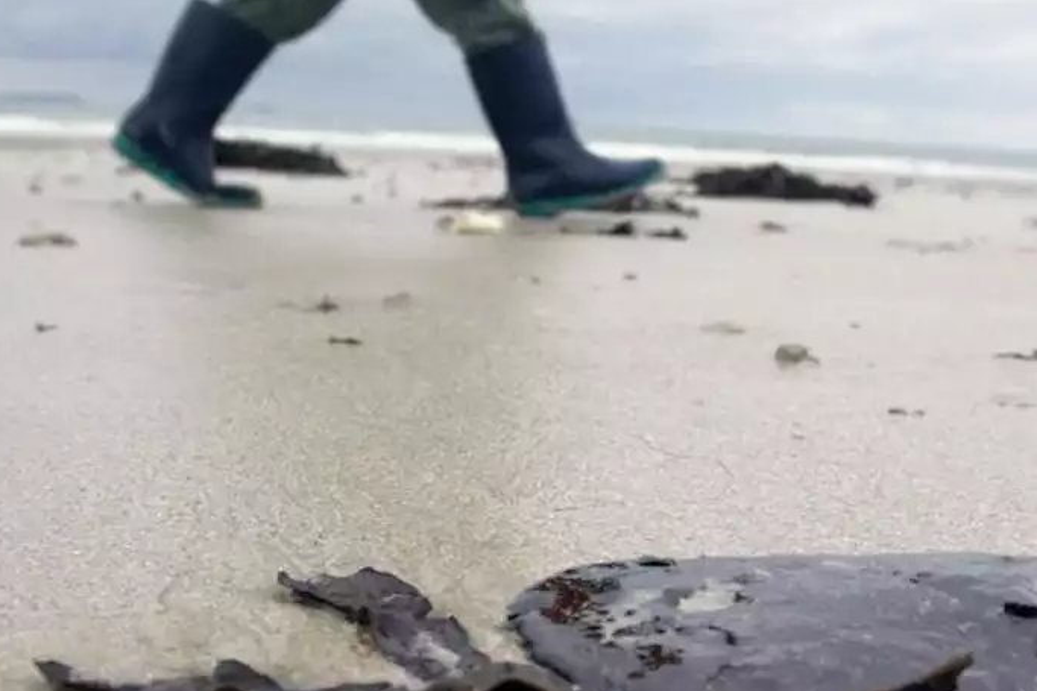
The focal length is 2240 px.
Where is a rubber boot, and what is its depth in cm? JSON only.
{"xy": [195, 105], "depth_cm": 334.4}
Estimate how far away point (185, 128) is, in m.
3.368
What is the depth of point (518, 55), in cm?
318.5
